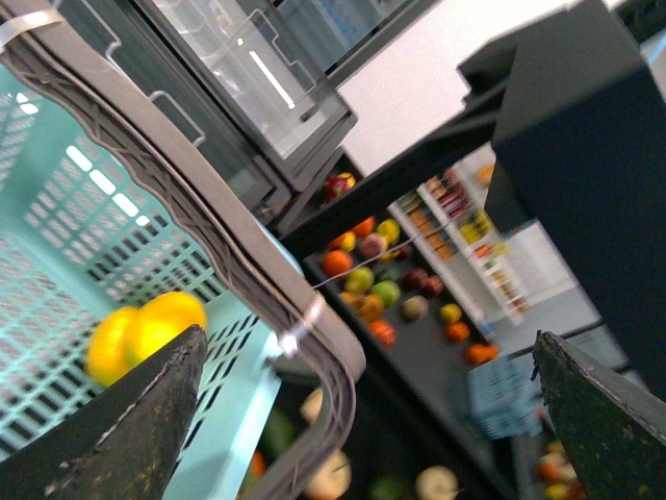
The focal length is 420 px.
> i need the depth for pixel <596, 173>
28.1 cm
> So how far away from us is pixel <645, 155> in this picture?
26.7 cm
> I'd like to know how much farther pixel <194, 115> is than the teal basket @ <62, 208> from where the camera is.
41.9 cm
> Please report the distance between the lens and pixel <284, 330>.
17.7 cm
